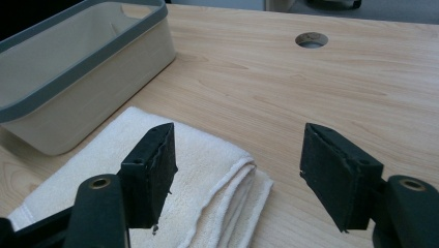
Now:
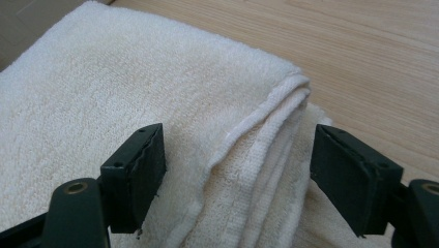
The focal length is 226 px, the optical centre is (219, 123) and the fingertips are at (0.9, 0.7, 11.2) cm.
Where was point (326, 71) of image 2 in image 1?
[278, 146]
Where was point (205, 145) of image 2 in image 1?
[199, 196]
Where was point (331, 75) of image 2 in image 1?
[281, 149]
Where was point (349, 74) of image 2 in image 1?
[291, 149]
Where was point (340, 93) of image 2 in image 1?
[284, 162]
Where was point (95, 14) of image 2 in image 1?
[138, 119]
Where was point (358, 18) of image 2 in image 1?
[299, 109]
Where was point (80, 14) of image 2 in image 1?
[128, 118]
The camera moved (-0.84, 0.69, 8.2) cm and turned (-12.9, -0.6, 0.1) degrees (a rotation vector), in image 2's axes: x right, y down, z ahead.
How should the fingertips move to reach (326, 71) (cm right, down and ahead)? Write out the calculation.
Same point in image 1: (278, 146)
Lens distortion: small
With the camera's turn undone = (278, 146) rotated by (12.9, 0.6, -0.1) degrees = (281, 95)
Disparity in x = 281 - 326 = -45 px
Pixels from centre = 281 - 219 = 62 px
Depth = (focal length * move right - pixels from centre * move ahead) / disparity = (226 * (-0.84) - 62 * 8.2) / (-45) = (-189.84 - 508.4) / (-45) = -698.24 / (-45) = 15.5 cm
Right of the camera = (x - centre x) * depth / focal length = (326 - 219) * 15.5 / 226 = 7.3 cm
Down from the camera = (y - centre y) * depth / focal length = (71 - 123) * 15.5 / 226 = -3.6 cm
From the fingertips = (right, down, depth) - fingertips = (7.3, -3.6, 15.5) - (0.9, 0.7, 11.2) = (6.4, -4.3, 4.3) cm
Between the fingers? no
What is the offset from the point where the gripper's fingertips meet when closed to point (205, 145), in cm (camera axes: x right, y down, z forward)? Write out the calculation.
Same point in image 1: (199, 196)
Lens distortion: small
With the camera's turn undone = (199, 196) rotated by (12.9, 0.6, -0.1) degrees = (202, 143)
Disparity in x = 202 - 205 = -3 px, too small to triangulate
Estimated depth ~ 8.7 cm
Right of the camera = (x - centre x) * depth / focal length = (205 - 219) * 8.7 / 226 = -0.5 cm
Down from the camera = (y - centre y) * depth / focal length = (145 - 123) * 8.7 / 226 = 0.8 cm
From the fingertips = (right, down, depth) - fingertips = (-0.5, 0.8, 8.7) - (0.9, 0.7, 11.2) = (-1.4, 0.1, -2.5) cm
Between the fingers? yes
